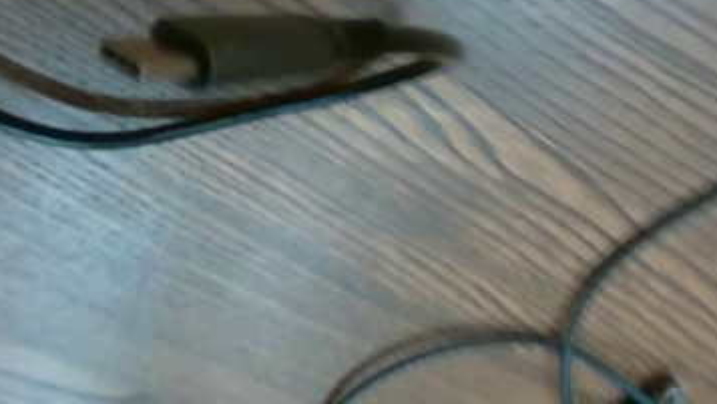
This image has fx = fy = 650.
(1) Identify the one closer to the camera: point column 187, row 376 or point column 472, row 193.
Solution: point column 472, row 193
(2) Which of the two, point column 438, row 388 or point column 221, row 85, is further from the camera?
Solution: point column 438, row 388
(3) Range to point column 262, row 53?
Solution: 178 mm
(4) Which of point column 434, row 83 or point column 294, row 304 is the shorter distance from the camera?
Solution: point column 434, row 83
